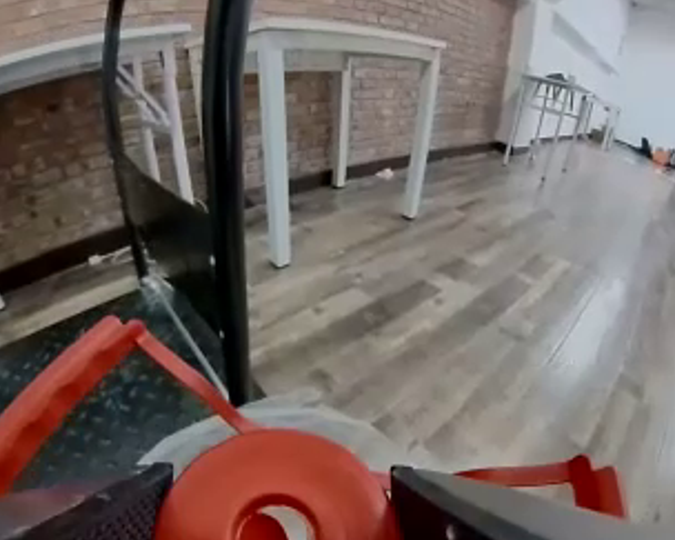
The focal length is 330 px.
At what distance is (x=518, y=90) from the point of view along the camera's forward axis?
2.717 metres

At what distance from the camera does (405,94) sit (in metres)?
2.008

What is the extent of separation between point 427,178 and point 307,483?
221.6 centimetres

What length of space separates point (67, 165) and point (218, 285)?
119.1 cm

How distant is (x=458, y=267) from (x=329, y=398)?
76.5cm

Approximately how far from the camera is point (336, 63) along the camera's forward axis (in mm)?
1446

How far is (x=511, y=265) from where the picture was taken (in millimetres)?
1312

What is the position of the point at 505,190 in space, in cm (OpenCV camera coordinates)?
(109.2, -52.6, 213.0)

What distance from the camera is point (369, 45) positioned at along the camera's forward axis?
0.977m

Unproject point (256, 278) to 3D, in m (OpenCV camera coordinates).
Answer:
(-0.270, 0.027, 1.103)

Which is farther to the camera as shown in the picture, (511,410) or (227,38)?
(511,410)

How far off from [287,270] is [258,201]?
2.004 feet

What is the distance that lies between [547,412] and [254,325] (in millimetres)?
802

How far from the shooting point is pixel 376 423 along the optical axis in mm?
689

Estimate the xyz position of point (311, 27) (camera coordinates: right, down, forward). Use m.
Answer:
(-0.047, -0.643, 0.804)

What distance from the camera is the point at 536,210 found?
6.225 ft

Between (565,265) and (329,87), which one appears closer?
(565,265)

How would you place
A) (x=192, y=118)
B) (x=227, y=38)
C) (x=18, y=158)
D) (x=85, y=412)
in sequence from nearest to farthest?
(x=227, y=38), (x=85, y=412), (x=18, y=158), (x=192, y=118)

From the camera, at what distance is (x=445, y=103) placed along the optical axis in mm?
2318

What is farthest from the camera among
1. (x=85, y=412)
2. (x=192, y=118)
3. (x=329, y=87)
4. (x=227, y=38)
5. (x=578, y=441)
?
(x=329, y=87)

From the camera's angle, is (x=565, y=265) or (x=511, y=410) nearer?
(x=511, y=410)

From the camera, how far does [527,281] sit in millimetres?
1229

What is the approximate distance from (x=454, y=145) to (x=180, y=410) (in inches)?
107.68
